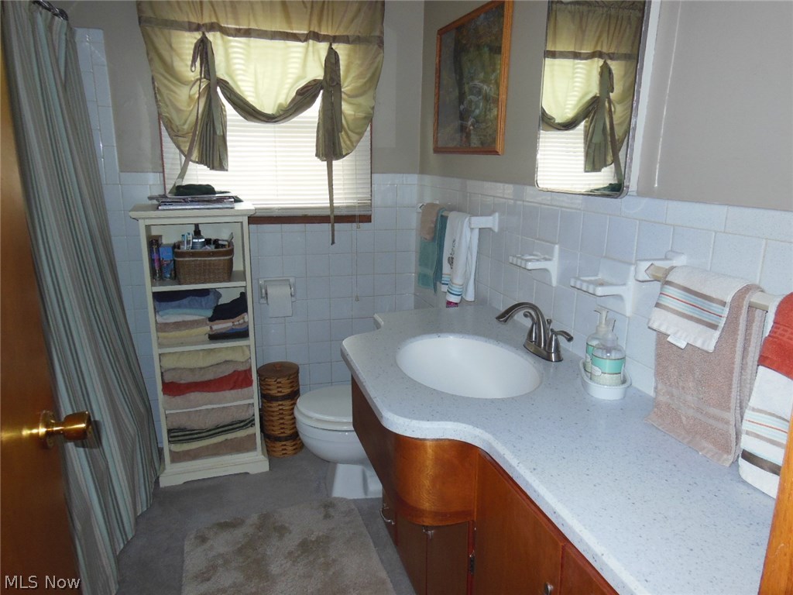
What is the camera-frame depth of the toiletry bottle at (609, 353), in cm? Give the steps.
Edge pixels: (611, 326), (614, 387)
Actual size across the line of sight ≈ 13.8 cm
Size in pixels = √((614 - 611)² + (387 - 326)²) = 61 px
Focal length ≈ 570 px
Distance from the camera = focal length · actual size / size in pixels = 570 · 13.8 / 61 = 129.0 cm
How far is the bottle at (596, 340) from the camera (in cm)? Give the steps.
Edge pixels: (607, 310), (586, 373)
Actual size across the line of sight ≈ 16.1 cm
Size in pixels = √((607 - 586)² + (373 - 310)²) = 66 px
Distance from the camera = focal length · actual size / size in pixels = 570 · 16.1 / 66 = 139.0 cm
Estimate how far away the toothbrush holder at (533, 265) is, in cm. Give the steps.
Edge pixels: (509, 261), (559, 261)
Actual size across the line of sight ≈ 14.8 cm
Size in pixels = 559 - 509 = 50 px
Distance from the camera = focal length · actual size / size in pixels = 570 · 14.8 / 50 = 168.7 cm
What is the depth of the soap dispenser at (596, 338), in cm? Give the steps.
Edge pixels: (607, 309), (586, 372)
Actual size across the line of sight ≈ 15.9 cm
Size in pixels = √((607 - 586)² + (372 - 309)²) = 66 px
Distance from the camera = focal length · actual size / size in pixels = 570 · 15.9 / 66 = 137.3 cm
